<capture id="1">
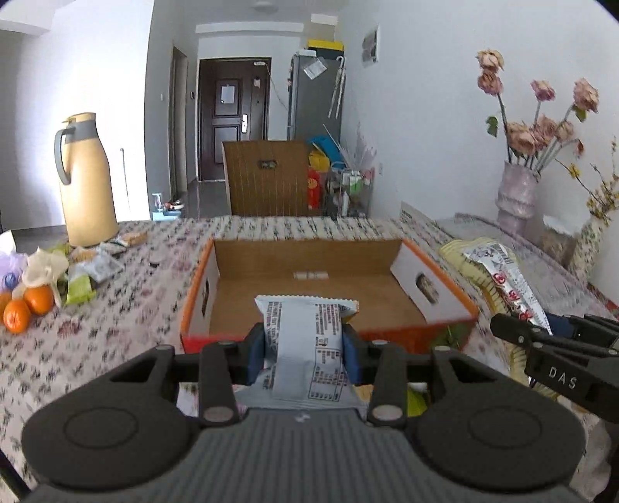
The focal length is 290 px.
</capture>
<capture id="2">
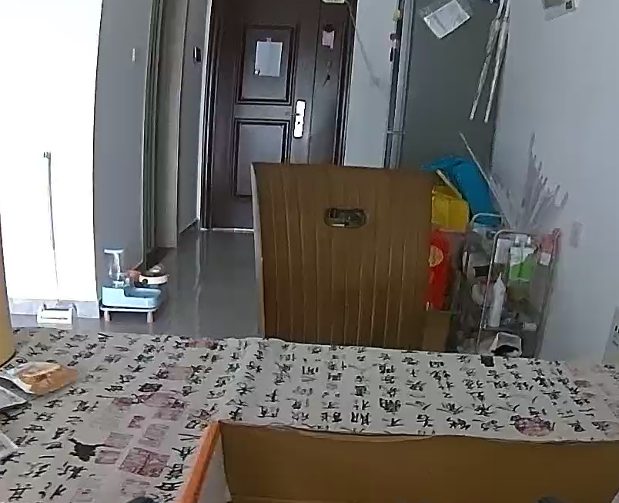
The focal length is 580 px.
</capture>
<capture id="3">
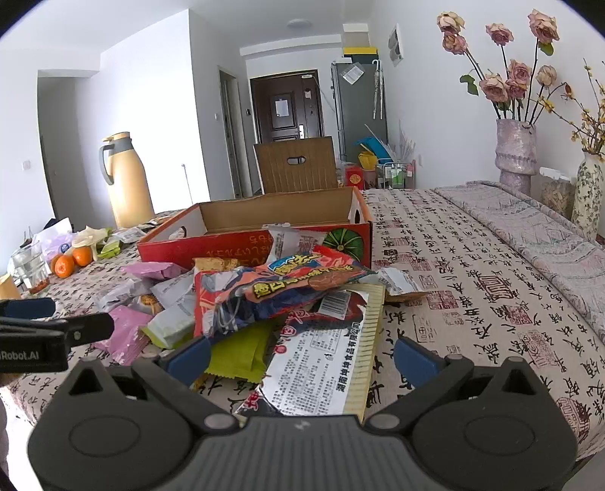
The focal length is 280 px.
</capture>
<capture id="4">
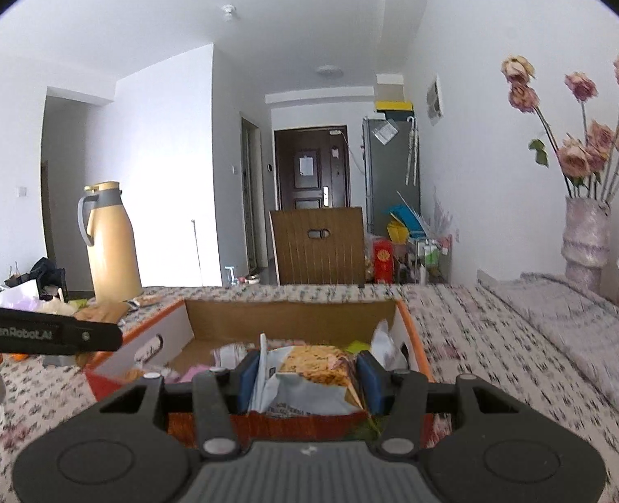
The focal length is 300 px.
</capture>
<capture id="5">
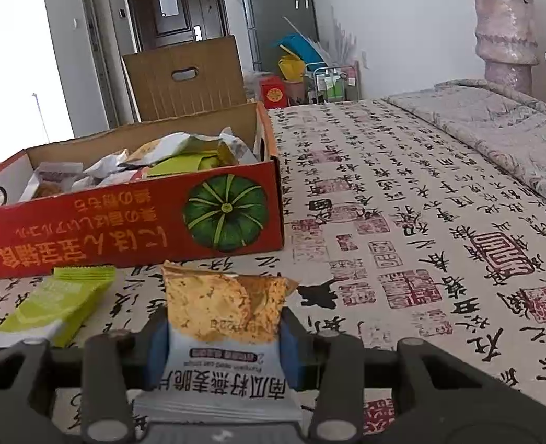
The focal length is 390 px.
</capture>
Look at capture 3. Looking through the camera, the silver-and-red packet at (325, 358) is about 0.187 metres away.
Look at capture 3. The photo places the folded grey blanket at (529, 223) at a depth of 0.438 metres.
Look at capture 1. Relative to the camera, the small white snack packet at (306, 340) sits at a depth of 0.126 metres.
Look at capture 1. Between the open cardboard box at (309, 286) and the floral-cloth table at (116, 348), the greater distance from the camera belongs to the open cardboard box.
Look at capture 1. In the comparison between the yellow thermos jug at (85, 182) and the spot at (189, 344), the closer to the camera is the spot at (189, 344).
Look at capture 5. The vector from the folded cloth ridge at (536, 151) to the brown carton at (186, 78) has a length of 1.093 metres.
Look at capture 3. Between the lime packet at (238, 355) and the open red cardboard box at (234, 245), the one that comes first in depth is the lime packet.
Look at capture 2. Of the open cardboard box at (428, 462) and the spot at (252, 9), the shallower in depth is the open cardboard box at (428, 462).
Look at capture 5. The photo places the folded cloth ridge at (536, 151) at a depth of 0.393 metres.
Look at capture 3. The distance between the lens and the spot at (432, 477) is 0.037 metres.
